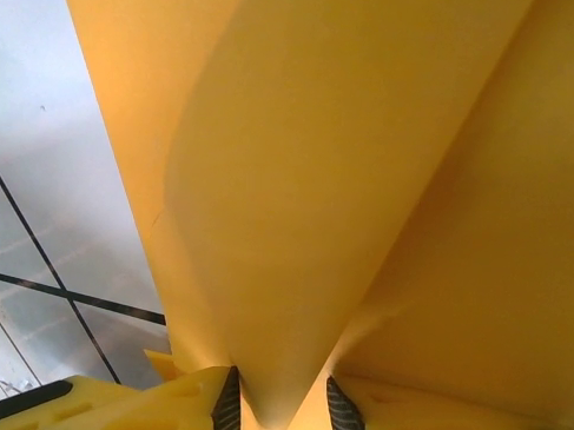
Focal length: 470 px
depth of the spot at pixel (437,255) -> ~6.1 cm
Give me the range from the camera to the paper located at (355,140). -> ~5.9 cm
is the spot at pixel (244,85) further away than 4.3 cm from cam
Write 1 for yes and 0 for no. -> 1
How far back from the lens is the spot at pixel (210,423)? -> ~6.9 cm
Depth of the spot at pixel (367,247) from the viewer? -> ~6.7 cm
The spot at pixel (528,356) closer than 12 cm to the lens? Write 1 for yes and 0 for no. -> 1
